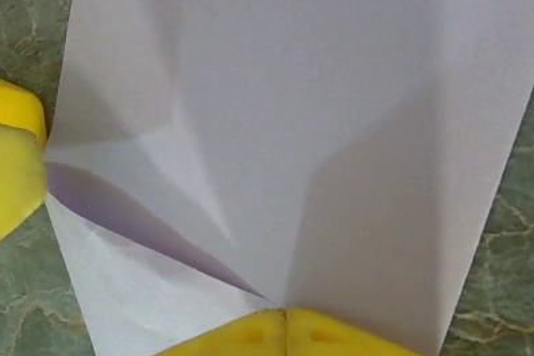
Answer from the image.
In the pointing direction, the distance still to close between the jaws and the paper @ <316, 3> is 2 cm.
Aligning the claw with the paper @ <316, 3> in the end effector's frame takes 0 cm right and 5 cm up.
